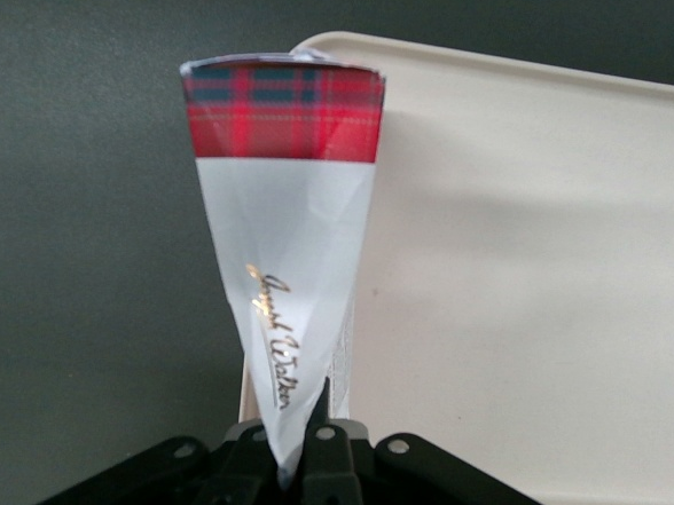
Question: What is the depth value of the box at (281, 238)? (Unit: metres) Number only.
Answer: 0.110

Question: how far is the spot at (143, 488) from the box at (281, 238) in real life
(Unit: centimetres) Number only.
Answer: 6.3

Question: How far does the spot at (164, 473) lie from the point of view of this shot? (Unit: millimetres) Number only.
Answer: 99

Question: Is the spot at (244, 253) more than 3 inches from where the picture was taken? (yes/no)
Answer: Yes

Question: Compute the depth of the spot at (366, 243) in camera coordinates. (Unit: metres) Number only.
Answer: 0.242

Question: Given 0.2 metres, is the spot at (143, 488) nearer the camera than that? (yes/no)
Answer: Yes

